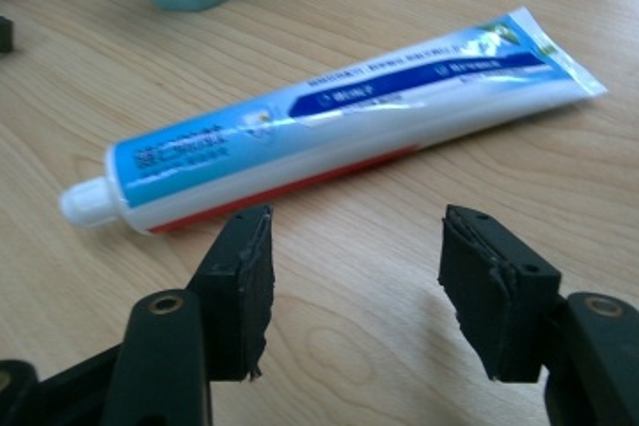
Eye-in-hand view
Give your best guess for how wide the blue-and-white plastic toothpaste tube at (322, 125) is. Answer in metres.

Somewhere near 0.036m.

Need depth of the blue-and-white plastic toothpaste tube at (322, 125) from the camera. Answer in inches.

I'd say 5.5in.

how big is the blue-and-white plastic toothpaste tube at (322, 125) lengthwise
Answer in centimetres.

It's 21.4cm long.

